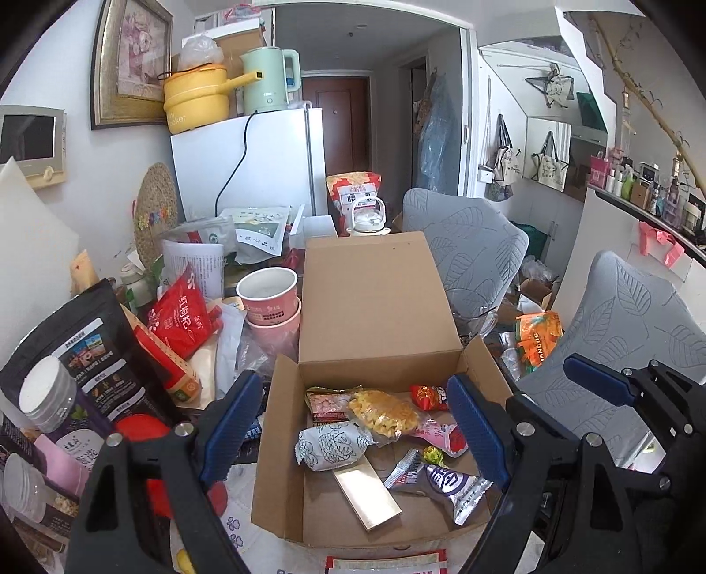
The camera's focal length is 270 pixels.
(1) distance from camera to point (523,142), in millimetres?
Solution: roughly 1531 millimetres
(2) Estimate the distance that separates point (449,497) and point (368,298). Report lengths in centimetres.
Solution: roughly 30.0 centimetres
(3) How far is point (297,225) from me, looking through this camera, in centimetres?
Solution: roughly 50.1 centimetres
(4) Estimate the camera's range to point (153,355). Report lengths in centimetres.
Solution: roughly 25.6 centimetres
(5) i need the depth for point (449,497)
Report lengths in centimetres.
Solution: roughly 21.6 centimetres
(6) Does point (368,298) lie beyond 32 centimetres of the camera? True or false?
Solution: true
